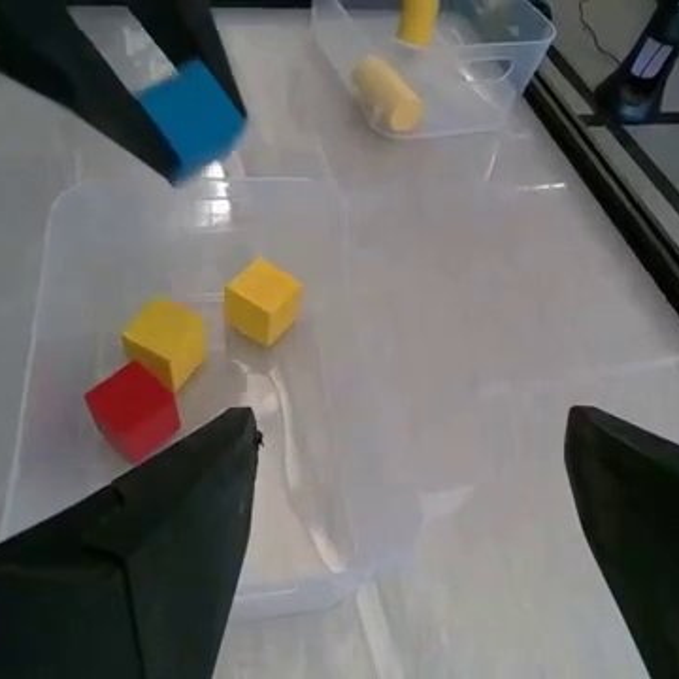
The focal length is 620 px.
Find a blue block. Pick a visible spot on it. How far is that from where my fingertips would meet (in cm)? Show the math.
Where the fingertips would meet: pixel (410, 446), depth ≈ 10.9 cm
Blue block: pixel (191, 110), depth ≈ 22.1 cm
Forward = object depth − fingertip depth = 22.1 − 10.9 = 11.2 cm
Right of the fingertips ≈ -6.8 cm
Down from the fingertips ≈ -10.2 cm
Straight-line distance = √(forward² + right² + down²) = √(11.2² + (-6.8)² + (-10.2)²) = 16.6 cm
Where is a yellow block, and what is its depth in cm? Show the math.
Location: (166, 331)
Edges: (135, 315), (200, 363)
Apparent span = √((200 − 135)² + (363 − 315)²) = 81 px
Actual span ≈ 4.1 cm
Depth = focal length × actual span ÷ apparent span = 620 × 4.1 ÷ 81 = 31.4 cm
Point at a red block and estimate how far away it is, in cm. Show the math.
Location: (132, 404)
Edges: (105, 434), (165, 389)
Apparent span = √((165 − 105)² + (434 − 389)²) = 75 px
Actual span ≈ 3.2 cm
Depth = focal length × actual span ÷ apparent span = 620 × 3.2 ÷ 75 = 26.5 cm
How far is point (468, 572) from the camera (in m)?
0.286
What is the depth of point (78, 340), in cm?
32.9
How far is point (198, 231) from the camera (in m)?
0.381
